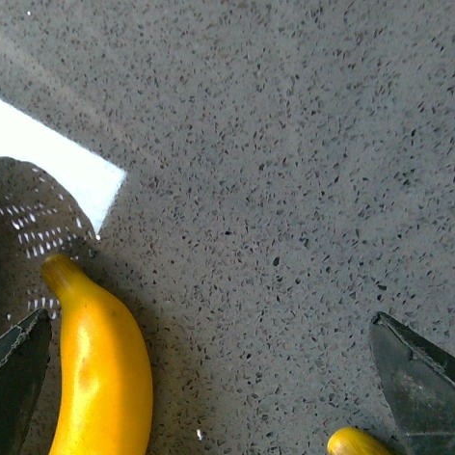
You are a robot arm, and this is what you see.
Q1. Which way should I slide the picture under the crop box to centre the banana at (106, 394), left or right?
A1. right

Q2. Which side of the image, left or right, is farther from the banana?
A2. right

